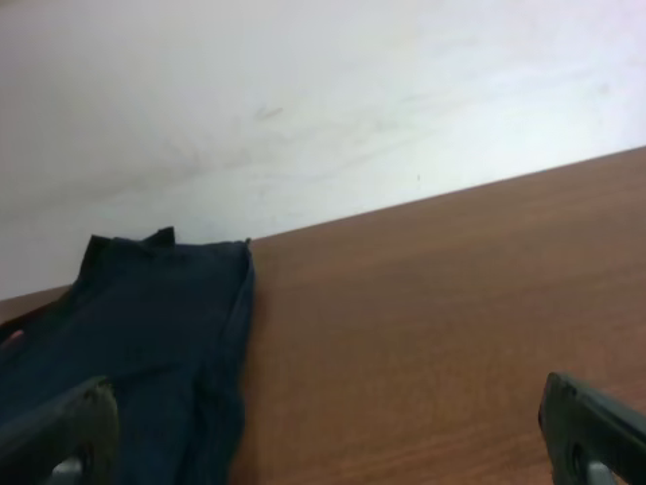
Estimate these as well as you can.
Ranking the spot at <218, 152> and the spot at <263, 311> by distance from the camera, which comes out farther?
Answer:
The spot at <218, 152>
Does the wall @ <303, 93> appear deeper in the image than the spot at <62, 388>?
Answer:
Yep
the camera and the spot at <147, 97> less than 0.2 metres apart?
Answer:
Nope
Distance of the spot at <275, 462> from camera < 0.4 metres?
Answer:
Yep
If I'm looking through this camera, how far away is the spot at <377, 175>, in m?
Answer:
Approximately 0.618 metres
Length of the straight line joining the wall @ <303, 93> and the spot at <62, 388>, in m?
Answer:
Approximately 0.417 metres
Work out how far the spot at <147, 97> is from the spot at <211, 173>. Measure in m.
Answer:
Approximately 0.122 metres
